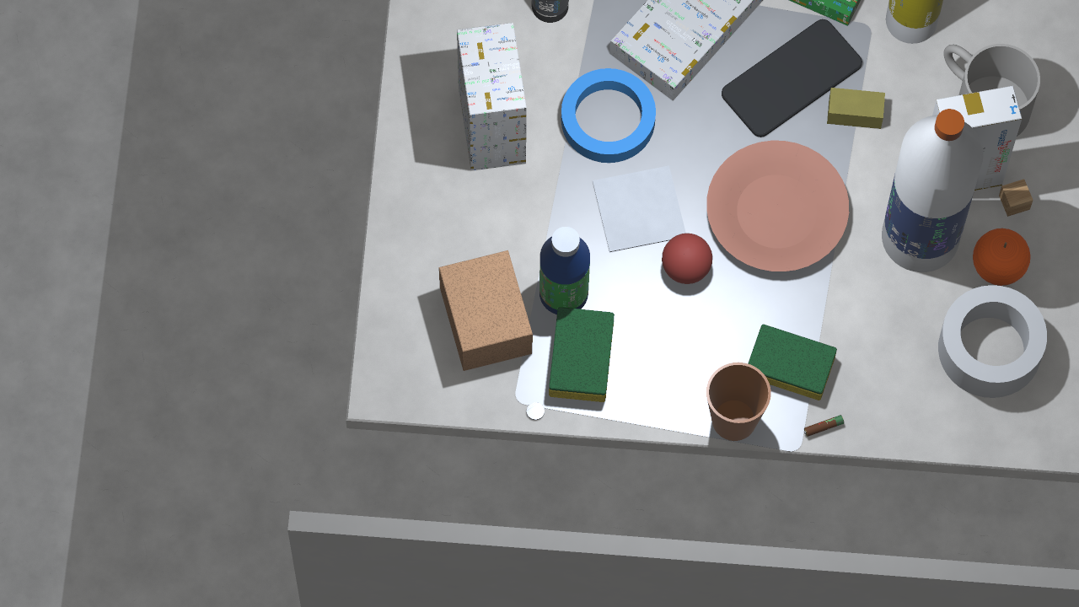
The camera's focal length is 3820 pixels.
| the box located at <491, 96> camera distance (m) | 4.2 |
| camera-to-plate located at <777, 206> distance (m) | 4.3 |
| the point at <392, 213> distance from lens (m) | 4.3 |
